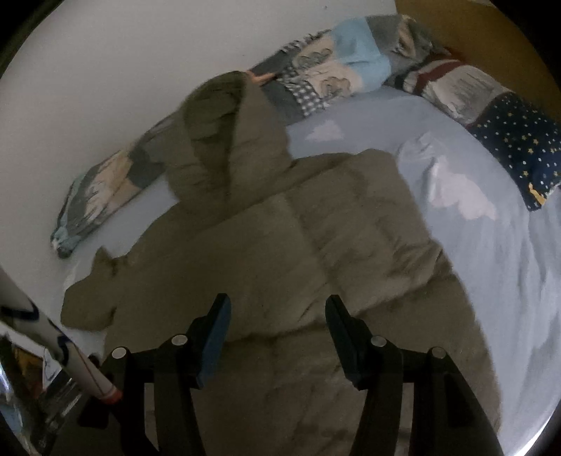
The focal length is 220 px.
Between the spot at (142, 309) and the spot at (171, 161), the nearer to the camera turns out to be the spot at (142, 309).
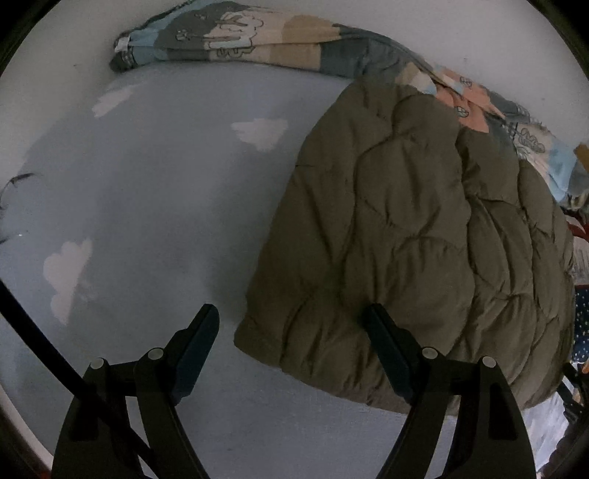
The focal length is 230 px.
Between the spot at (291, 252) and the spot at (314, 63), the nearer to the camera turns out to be the spot at (291, 252).
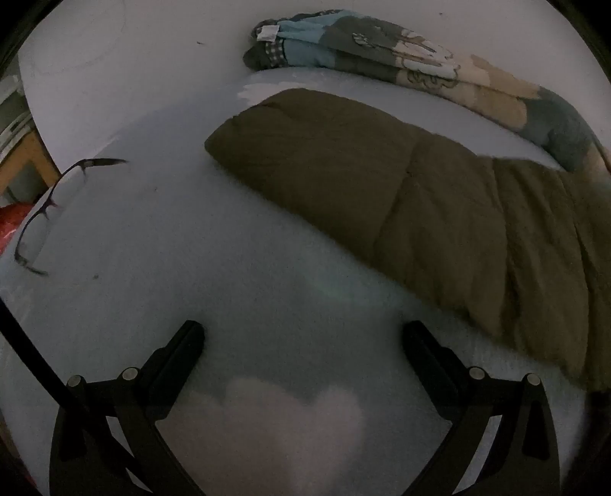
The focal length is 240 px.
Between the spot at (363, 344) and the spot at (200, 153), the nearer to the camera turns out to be the spot at (363, 344).
